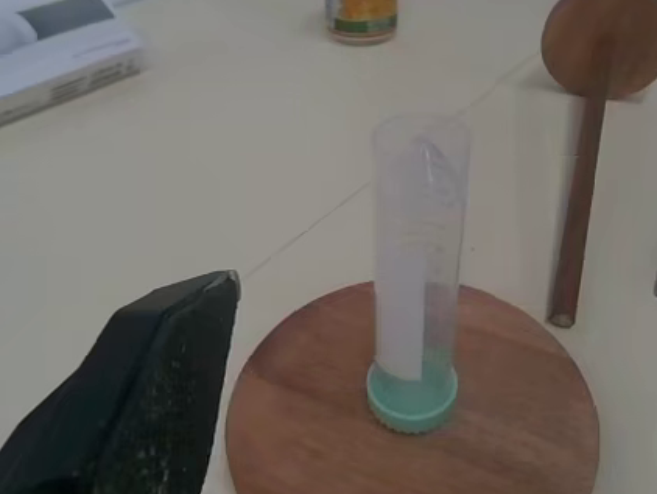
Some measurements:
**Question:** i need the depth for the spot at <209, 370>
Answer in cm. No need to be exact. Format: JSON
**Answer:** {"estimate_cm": 9}

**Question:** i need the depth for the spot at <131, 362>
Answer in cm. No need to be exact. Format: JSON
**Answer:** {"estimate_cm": 7}

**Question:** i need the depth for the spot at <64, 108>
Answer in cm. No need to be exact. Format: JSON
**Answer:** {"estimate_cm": 47}

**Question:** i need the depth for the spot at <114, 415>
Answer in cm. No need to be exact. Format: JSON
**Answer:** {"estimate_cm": 7}

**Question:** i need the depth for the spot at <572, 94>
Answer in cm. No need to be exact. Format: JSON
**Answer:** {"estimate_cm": 44}

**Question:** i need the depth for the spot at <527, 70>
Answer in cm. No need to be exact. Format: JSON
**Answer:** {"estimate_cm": 48}

